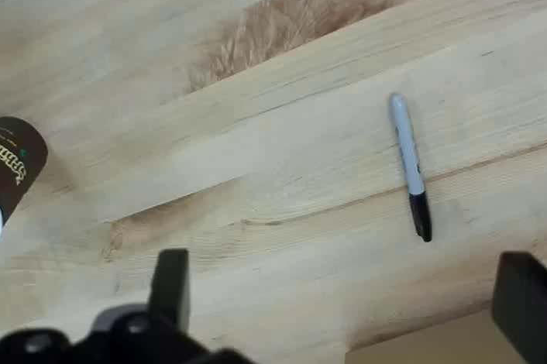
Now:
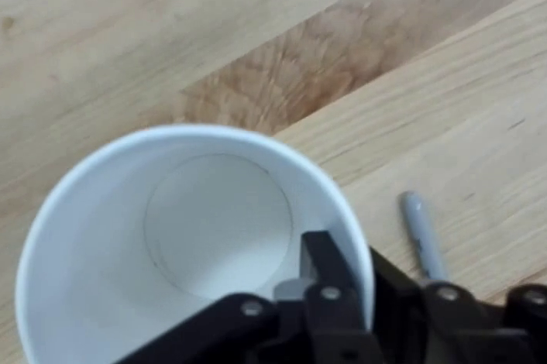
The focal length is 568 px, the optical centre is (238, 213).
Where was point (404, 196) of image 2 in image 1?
[392, 96]
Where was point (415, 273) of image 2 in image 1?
[394, 148]
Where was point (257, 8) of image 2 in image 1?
out of view
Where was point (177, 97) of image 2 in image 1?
[241, 12]
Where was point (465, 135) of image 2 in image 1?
[444, 58]
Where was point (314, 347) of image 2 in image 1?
on the gripper
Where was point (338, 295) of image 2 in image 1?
on the gripper
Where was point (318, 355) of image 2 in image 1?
on the gripper
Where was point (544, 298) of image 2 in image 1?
on the gripper
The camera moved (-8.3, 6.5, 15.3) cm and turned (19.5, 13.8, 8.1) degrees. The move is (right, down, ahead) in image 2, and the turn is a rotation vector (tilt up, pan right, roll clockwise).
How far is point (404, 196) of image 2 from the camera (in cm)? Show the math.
Match in image 1: (392, 96)
Lens distortion: small
Without the rotation = (392, 96) rotated by (-19.5, -13.8, -8.1) degrees = (246, 282)
Disparity in x = 246 − 404 = -158 px
Pixels from centre = 246 − 238 = 8 px
Depth = (focal length × move right − pixels from centre × move ahead) / disparity = (568 × (-8.3) − 8 × 15.3) / (-158) = (-4714.4 − 122.4) / (-158) = -4836.8 / (-158) = 30.6 cm
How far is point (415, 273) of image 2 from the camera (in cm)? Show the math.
Match in image 1: (394, 148)
Lens distortion: small
Without the rotation = (394, 148) rotated by (-19.5, -13.8, -8.1) degrees = (257, 331)
Disparity in x = 257 − 415 = -158 px
Pixels from centre = 257 − 238 = 19 px
Depth = (focal length × move right − pixels from centre × move ahead) / disparity = (568 × (-8.3) − 19 × 15.3) / (-158) = (-4714.4 − 290.7) / (-158) = -5005.1 / (-158) = 31.7 cm
